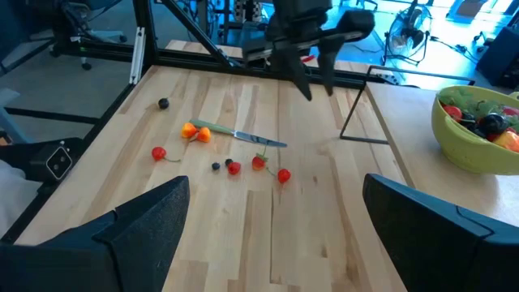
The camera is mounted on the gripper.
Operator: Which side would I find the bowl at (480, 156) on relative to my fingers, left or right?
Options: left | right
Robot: right
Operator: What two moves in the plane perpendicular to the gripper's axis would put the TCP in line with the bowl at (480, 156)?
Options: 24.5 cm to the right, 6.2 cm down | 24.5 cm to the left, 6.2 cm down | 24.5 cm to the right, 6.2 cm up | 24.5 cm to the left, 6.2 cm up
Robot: 24.5 cm to the right, 6.2 cm down
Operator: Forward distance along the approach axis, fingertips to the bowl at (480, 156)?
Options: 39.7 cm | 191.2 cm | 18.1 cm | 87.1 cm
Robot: 18.1 cm
